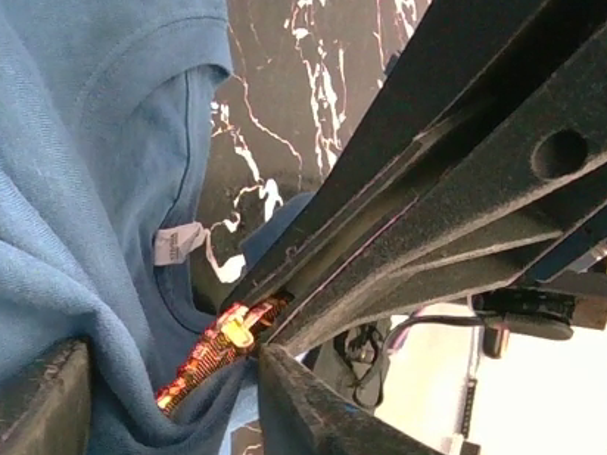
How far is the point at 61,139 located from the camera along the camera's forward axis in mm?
154

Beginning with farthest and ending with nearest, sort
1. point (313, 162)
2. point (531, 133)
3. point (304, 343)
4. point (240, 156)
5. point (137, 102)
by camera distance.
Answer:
point (313, 162) → point (240, 156) → point (137, 102) → point (304, 343) → point (531, 133)

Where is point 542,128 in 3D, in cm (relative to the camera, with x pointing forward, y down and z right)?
(12.8, -1.8, 4.3)

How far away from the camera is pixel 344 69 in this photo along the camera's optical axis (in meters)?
0.392

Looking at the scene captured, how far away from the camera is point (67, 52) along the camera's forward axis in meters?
0.188

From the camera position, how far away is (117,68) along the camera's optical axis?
0.204 meters

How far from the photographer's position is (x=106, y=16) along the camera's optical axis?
20.0 centimetres

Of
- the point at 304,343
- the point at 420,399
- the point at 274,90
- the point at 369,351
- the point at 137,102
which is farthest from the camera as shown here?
the point at 420,399

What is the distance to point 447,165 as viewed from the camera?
0.144 meters

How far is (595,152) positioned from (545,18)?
1.01 inches

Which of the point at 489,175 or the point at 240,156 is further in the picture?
the point at 240,156

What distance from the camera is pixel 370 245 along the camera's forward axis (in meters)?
0.143

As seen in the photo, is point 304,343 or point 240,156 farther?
point 240,156

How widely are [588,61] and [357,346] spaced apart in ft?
1.120

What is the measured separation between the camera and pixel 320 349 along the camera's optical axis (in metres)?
0.404

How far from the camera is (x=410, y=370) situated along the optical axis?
0.595m

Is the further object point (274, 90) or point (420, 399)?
point (420, 399)

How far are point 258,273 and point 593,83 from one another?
0.076 metres

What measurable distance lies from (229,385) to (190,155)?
0.112m

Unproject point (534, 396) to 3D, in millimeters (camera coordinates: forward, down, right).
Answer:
(2405, 608, 805)

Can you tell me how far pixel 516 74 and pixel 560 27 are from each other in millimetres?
11

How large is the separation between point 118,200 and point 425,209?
0.358 ft

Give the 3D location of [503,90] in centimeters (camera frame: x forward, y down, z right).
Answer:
(13.7, -2.7, 3.8)
